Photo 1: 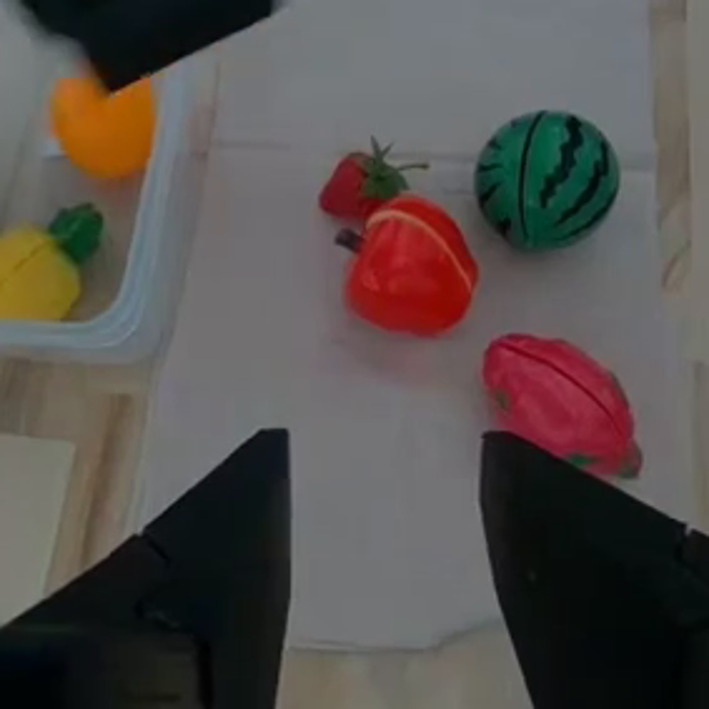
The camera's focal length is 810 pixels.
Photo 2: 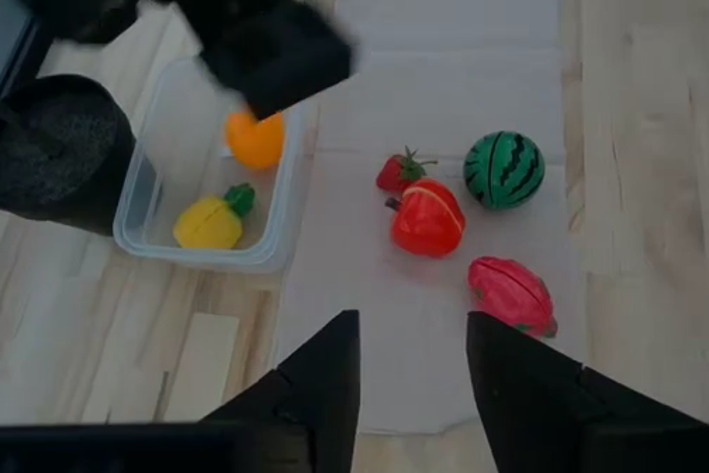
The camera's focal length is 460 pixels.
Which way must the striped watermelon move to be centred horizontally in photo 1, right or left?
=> Left
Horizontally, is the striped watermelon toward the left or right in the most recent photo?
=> Right
